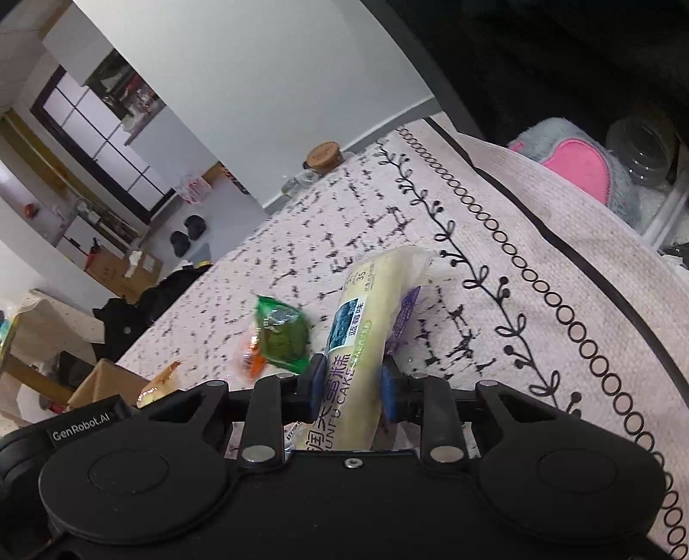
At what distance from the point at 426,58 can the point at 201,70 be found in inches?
43.01

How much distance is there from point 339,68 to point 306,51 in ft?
0.47

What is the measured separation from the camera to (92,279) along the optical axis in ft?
4.68

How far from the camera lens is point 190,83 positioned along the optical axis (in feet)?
2.91

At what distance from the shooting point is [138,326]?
127.2 centimetres

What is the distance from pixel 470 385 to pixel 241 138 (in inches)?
48.59

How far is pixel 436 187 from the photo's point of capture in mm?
238

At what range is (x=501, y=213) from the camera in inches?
7.73

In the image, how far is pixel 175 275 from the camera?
1.09 metres

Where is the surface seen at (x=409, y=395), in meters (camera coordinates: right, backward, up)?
(0.017, -0.093, -0.034)

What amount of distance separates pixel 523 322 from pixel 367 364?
0.295 feet

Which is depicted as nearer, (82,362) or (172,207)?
(82,362)

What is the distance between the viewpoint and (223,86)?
0.94 meters

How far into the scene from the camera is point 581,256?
14.2cm

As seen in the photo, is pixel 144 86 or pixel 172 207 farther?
pixel 172 207

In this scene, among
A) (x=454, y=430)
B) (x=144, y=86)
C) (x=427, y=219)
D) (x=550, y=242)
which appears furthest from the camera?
(x=144, y=86)

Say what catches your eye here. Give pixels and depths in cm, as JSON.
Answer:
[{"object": "cake", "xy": [366, 336], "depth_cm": 13.1}, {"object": "orange packet", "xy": [252, 360], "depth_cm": 24.2}, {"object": "green packet", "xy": [282, 334], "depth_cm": 21.6}]

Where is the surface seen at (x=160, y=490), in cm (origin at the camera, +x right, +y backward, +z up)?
(-3.3, -4.0, -3.6)
